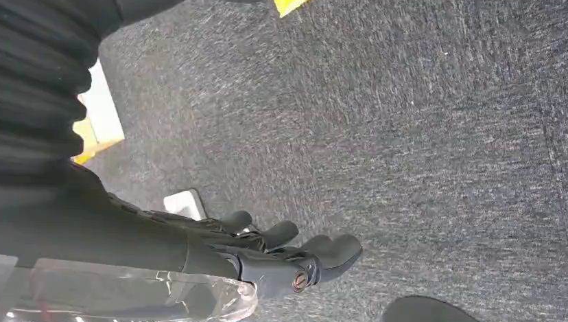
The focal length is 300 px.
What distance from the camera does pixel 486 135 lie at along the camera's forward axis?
0.561m

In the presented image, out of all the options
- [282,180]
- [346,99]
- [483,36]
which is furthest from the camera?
[282,180]

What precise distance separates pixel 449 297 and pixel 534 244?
0.225 metres

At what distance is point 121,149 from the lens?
5.398 feet

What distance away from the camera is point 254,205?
1040mm

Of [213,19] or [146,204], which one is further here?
[146,204]

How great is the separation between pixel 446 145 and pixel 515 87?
5.96 inches

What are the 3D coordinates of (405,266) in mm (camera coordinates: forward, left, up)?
(738, -304, -265)

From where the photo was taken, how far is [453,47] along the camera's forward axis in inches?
21.90

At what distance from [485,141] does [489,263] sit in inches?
10.34

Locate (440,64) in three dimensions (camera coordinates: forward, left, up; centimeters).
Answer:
(57.6, -30.5, 18.9)

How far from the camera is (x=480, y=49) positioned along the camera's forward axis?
1.741ft

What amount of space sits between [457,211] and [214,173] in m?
0.822

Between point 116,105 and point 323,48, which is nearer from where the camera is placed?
point 323,48

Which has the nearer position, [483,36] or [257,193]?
[483,36]

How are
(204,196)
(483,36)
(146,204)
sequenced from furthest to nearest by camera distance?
(146,204) → (204,196) → (483,36)

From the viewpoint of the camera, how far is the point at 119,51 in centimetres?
138.1

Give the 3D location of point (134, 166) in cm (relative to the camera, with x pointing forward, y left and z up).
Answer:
(158.6, 80.3, -3.0)

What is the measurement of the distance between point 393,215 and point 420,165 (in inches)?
5.74

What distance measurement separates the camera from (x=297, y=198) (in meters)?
0.903

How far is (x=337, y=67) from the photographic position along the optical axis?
715mm

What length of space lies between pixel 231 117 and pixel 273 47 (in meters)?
0.291

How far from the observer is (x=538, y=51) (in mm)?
486
